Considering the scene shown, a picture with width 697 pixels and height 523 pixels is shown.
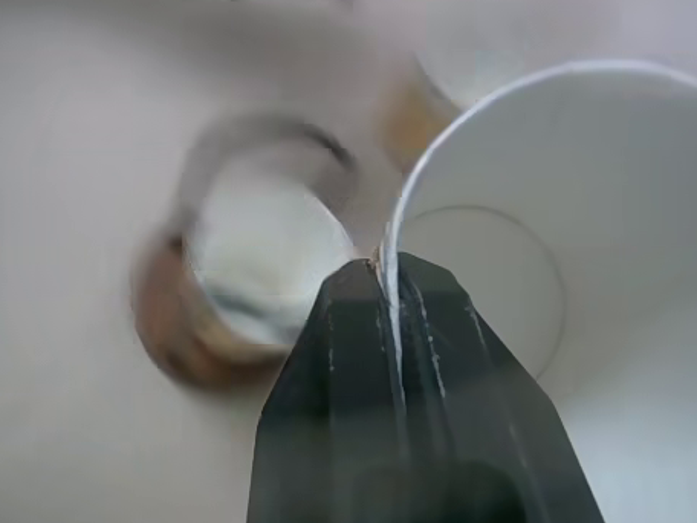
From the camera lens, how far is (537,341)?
15.7cm

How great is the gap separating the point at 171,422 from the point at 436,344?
27.2 cm

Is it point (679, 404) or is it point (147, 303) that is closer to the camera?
point (679, 404)

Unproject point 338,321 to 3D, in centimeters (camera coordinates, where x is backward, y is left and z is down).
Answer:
(-7.1, 0.1, 0.7)

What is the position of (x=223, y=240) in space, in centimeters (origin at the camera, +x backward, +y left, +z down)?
(-25.3, 5.2, -0.9)

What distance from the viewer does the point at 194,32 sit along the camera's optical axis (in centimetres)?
38.8

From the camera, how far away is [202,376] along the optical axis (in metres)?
0.321

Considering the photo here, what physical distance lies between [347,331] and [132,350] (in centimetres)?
27.1

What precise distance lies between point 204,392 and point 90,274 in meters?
0.087

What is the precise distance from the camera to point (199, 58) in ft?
1.260

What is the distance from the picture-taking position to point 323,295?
0.253ft

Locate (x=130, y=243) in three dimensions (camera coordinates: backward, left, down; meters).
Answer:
(-0.331, 0.121, -0.010)

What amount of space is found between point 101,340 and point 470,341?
0.281m

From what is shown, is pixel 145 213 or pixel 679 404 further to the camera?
pixel 145 213

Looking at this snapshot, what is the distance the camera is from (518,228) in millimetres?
148

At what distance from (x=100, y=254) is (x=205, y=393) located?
9.4cm

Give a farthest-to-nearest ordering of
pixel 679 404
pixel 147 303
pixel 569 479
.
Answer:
pixel 147 303 > pixel 679 404 > pixel 569 479

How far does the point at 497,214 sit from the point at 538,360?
40 millimetres

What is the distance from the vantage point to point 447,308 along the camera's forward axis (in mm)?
74

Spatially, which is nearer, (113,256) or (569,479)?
(569,479)

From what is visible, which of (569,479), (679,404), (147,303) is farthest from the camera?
(147,303)

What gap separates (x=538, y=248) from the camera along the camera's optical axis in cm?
15.2

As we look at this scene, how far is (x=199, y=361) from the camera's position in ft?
1.049
